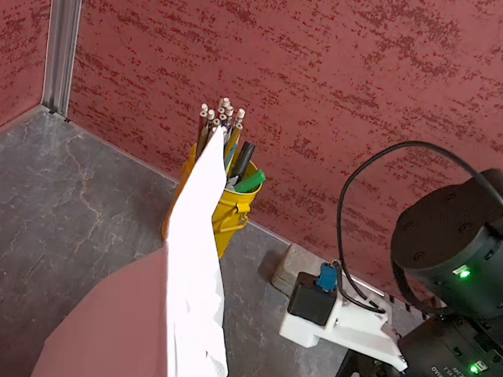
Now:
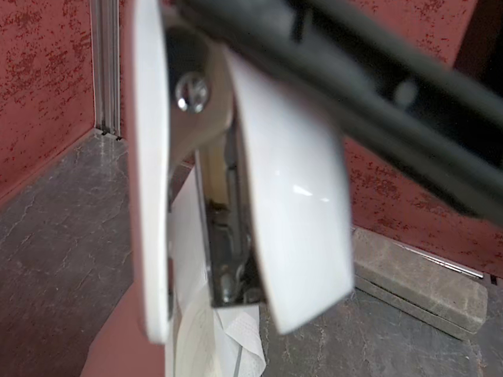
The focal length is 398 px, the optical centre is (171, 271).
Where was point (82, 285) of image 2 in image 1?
[32, 271]
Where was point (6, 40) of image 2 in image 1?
out of view
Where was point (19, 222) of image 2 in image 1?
out of view
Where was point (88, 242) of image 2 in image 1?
[38, 226]
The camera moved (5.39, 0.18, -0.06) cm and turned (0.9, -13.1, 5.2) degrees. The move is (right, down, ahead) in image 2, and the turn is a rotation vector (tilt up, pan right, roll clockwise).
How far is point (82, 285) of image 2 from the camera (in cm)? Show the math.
Same point in image 1: (32, 271)
Lens distortion: small
Corrected for the turn = (32, 271) rotated by (-0.9, 13.1, -5.2) degrees = (129, 285)
Disparity in x = 129 − 82 = 47 px
Pixels from centre = 129 − 171 = -42 px
Depth = (focal length × move right − pixels from centre × move ahead) / disparity = (398 × 5.39 − (-42) × (-0.06)) / 47 = (2145.22 − 2.52) / 47 = 2142.7 / 47 = 45.6 cm
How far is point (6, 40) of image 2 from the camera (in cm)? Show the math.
Same point in image 1: out of view, so can't triangulate
Estimated depth ≈ 47.0 cm
